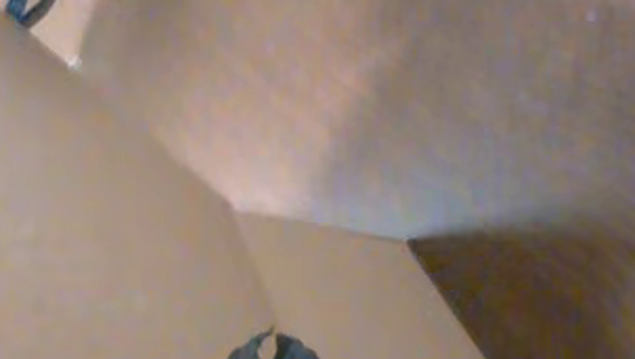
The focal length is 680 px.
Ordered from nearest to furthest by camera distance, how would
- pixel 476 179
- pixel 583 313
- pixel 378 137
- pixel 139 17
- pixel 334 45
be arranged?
pixel 583 313 < pixel 476 179 < pixel 378 137 < pixel 334 45 < pixel 139 17

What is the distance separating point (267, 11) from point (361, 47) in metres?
0.127

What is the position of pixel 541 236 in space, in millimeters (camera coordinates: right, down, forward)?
(87, 22, 274)

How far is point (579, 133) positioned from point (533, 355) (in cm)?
8.7

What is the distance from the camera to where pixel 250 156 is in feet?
1.552

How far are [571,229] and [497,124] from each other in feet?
0.195

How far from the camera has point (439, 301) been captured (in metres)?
0.303

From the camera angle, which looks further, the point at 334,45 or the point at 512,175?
the point at 334,45

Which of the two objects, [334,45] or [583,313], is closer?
[583,313]

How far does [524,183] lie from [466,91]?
5.8 cm

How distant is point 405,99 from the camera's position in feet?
1.161

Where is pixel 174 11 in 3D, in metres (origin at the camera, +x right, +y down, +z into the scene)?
(-0.139, -0.164, 0.649)

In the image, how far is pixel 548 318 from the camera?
10.48 inches

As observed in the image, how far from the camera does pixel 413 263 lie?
322 millimetres

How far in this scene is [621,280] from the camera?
0.804 feet

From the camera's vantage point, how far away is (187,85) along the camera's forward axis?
0.589m

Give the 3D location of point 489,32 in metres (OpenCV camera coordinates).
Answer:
(0.079, -0.068, 0.314)

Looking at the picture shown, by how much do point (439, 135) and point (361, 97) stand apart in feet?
0.226

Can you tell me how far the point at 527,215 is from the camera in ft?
0.921

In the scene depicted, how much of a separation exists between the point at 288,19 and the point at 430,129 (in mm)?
175

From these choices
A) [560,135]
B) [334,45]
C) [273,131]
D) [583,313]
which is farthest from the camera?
[273,131]

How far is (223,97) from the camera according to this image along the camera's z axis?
52.5 cm

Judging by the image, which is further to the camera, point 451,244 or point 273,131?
point 273,131
